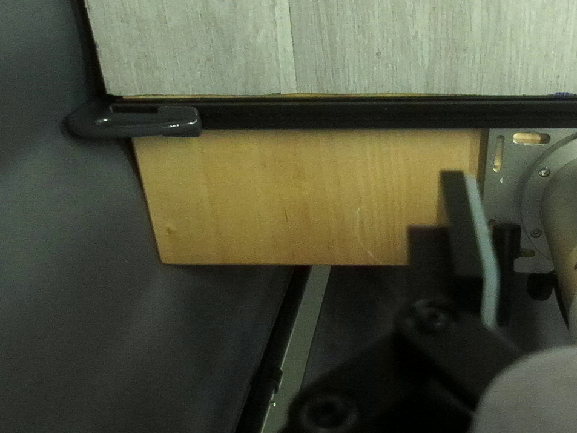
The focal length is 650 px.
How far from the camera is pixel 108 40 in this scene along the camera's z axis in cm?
51.6

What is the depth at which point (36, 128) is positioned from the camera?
48.0cm

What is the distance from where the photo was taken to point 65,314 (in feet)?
1.585

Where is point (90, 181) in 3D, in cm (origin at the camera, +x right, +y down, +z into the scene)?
(-14.8, -2.7, 52.6)

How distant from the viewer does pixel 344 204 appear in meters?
0.542

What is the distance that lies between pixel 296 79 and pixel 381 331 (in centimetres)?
39.5

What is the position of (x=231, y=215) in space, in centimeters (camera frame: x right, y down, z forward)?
(-4.6, -0.1, 56.9)

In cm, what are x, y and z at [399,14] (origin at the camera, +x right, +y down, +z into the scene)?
(8.0, -14.5, 46.1)

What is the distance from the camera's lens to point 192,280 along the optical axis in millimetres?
640

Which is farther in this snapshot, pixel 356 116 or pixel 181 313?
pixel 181 313

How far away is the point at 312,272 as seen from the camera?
89.2 centimetres

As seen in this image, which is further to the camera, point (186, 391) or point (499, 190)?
point (186, 391)

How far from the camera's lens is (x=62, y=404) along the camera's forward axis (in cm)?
46.6

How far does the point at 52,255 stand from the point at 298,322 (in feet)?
1.266

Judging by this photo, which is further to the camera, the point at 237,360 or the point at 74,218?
the point at 237,360

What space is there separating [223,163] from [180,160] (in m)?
0.036

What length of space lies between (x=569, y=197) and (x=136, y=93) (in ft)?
1.111

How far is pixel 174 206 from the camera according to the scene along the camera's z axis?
22.71 inches

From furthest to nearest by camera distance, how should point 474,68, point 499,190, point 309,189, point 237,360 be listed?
1. point 237,360
2. point 309,189
3. point 499,190
4. point 474,68

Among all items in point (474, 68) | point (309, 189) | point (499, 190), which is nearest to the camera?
point (474, 68)

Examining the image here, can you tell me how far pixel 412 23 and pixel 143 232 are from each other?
285 millimetres

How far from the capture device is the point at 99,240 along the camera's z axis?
0.527 m

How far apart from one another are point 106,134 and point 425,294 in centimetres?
43.8
